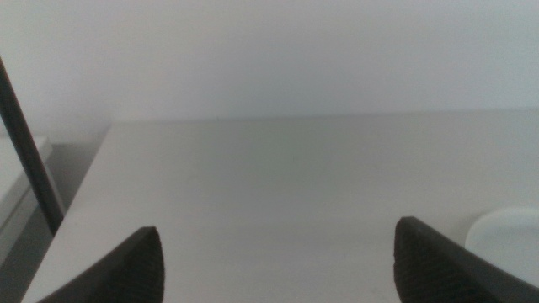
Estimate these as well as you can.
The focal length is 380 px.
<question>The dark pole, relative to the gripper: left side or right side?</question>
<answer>left</answer>
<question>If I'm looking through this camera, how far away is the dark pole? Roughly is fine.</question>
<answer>~42 cm</answer>
